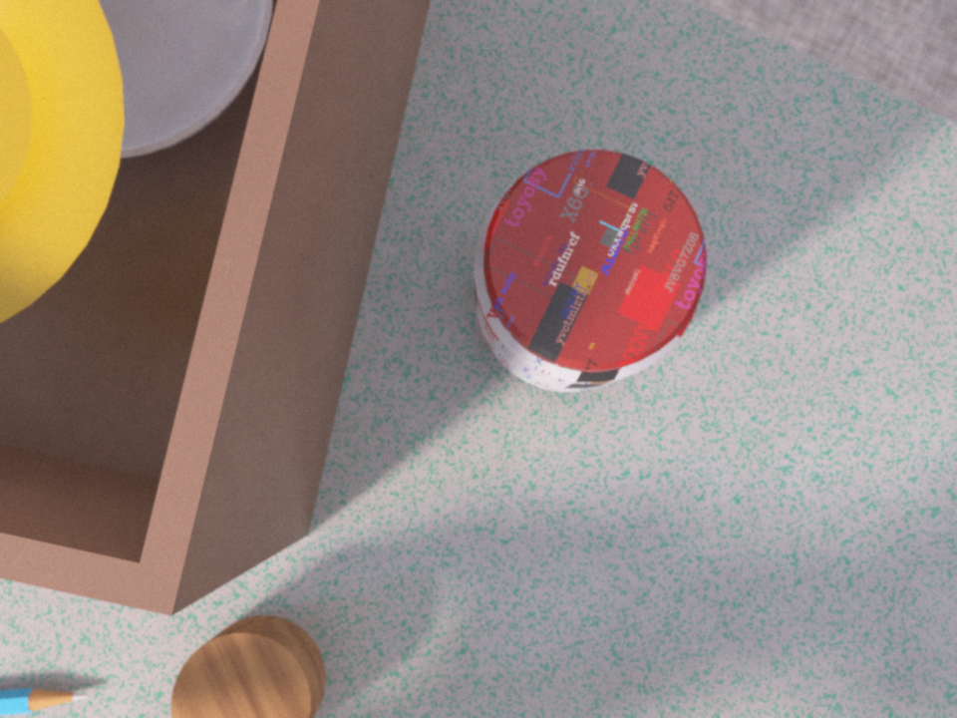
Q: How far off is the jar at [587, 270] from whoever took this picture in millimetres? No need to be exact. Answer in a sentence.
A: Measured from the camera, the jar at [587, 270] is 294 mm away.
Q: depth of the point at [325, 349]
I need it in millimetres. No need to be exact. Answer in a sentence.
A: The picture puts the point at [325, 349] at a depth of 329 mm.
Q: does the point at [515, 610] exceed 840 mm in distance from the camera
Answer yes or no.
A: No
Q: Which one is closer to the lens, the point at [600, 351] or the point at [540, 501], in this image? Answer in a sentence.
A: Of the two, the point at [600, 351] and the point at [540, 501], the one nearest the camera is the point at [600, 351].
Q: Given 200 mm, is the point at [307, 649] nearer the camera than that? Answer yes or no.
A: No
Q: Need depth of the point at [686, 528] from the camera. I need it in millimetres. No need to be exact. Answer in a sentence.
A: The point at [686, 528] lies at roughly 380 mm from the camera.
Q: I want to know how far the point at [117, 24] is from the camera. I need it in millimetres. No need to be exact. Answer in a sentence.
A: The camera is separated from the point at [117, 24] by 392 mm.
